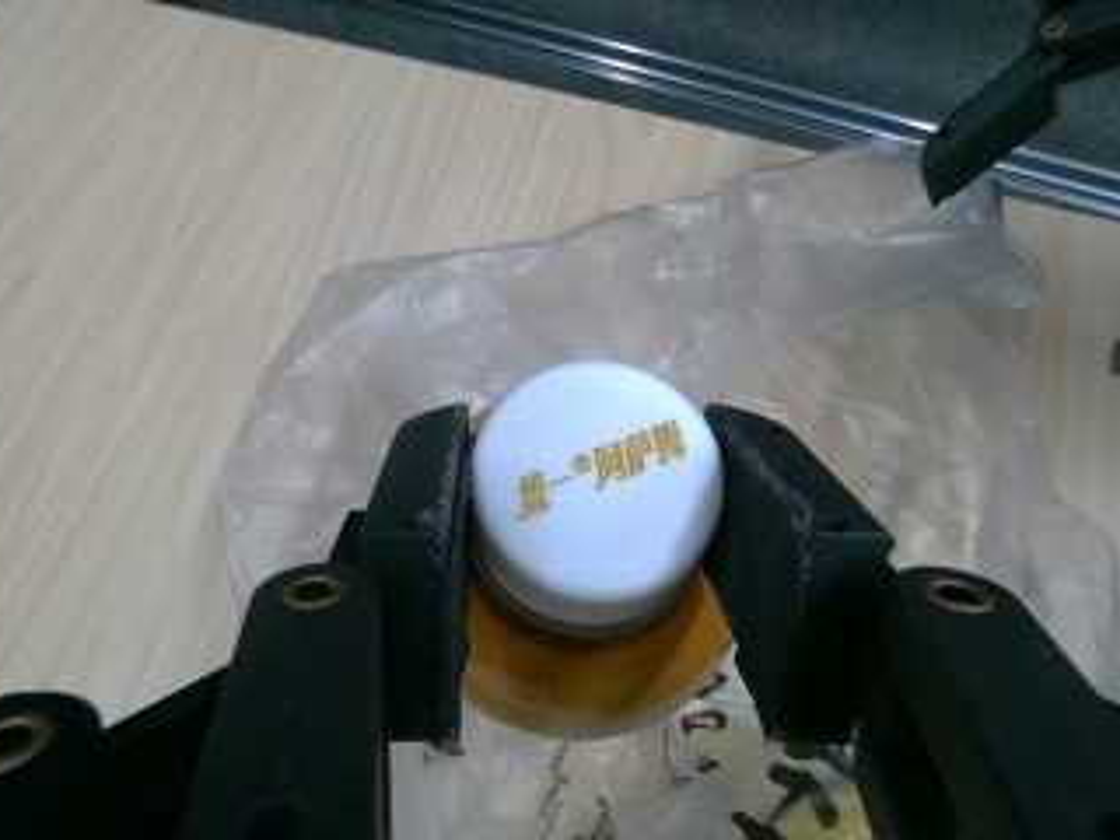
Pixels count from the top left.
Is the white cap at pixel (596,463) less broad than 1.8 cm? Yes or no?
No
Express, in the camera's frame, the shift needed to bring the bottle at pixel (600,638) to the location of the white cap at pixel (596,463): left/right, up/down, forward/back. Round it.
Left by 0 cm, up by 2 cm, back by 0 cm
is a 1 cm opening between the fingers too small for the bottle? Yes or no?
Yes
